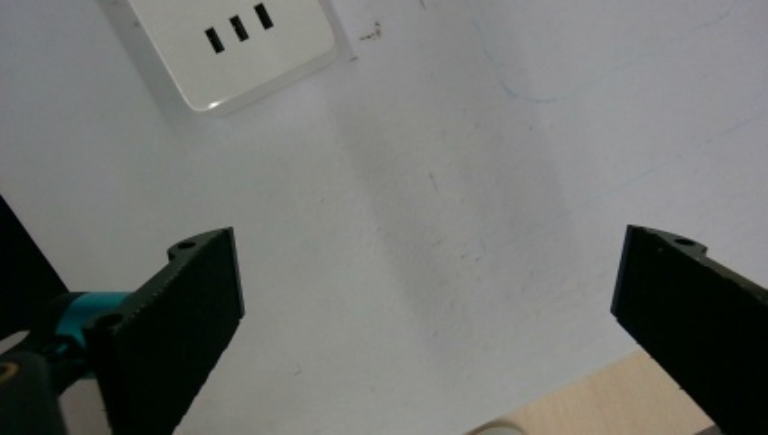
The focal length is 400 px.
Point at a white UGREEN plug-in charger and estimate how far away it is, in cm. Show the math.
Pixel: (238, 48)
Endpoints: (162, 57), (334, 57)
Span in the image = 334 − 162 = 172 px
True span ≈ 8.7 cm
Distance from the camera = focal length × true span ÷ span in the image = 400 × 8.7 ÷ 172 = 20.2 cm
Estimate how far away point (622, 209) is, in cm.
26.3
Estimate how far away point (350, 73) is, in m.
0.23
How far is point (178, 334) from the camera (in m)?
0.07
